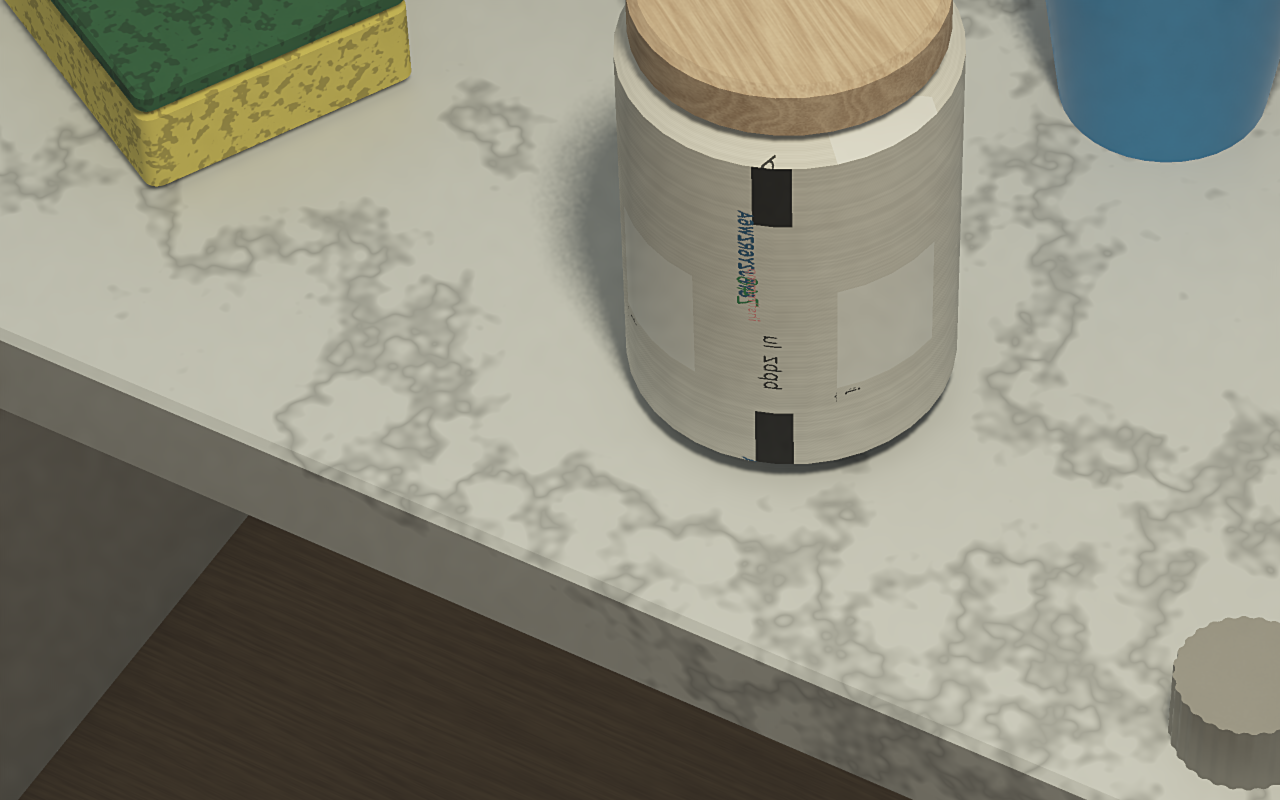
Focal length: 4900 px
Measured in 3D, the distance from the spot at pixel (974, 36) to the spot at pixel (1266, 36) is 8.7 cm.
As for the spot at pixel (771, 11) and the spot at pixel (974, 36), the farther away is the spot at pixel (974, 36).
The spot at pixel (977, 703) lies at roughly 106.8 cm from the camera.
